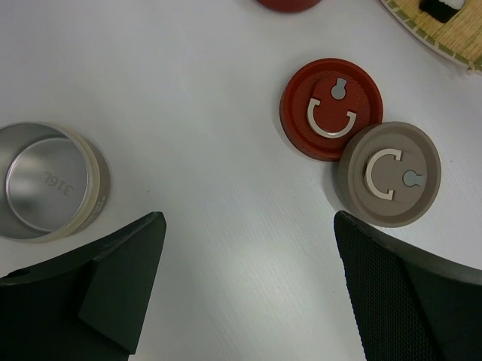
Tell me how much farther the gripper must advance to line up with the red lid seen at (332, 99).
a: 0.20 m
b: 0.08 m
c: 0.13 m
a
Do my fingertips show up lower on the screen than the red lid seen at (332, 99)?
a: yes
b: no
a
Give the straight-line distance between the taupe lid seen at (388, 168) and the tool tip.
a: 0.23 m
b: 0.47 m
a
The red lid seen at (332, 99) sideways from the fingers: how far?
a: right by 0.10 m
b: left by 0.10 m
a
